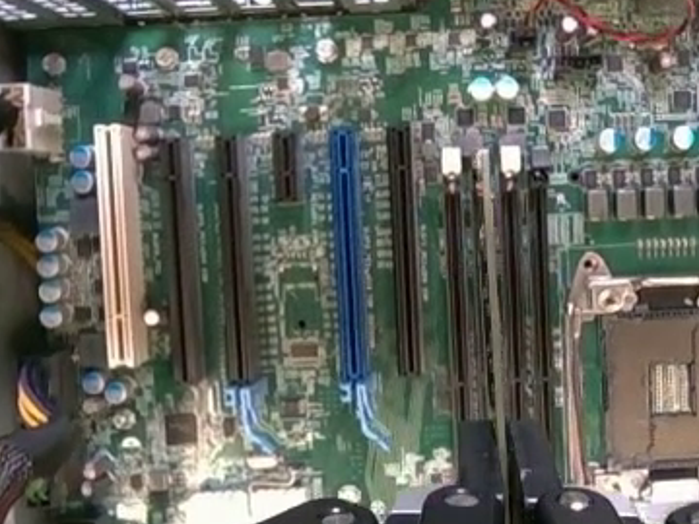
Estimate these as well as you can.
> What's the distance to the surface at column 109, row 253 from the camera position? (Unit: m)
0.280 meters
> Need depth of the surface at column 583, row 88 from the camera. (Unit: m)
0.270 meters
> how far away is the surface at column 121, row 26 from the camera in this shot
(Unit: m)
0.291 meters
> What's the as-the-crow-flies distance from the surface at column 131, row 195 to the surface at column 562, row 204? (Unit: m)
0.156 meters
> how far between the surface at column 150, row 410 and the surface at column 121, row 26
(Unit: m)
0.144 meters
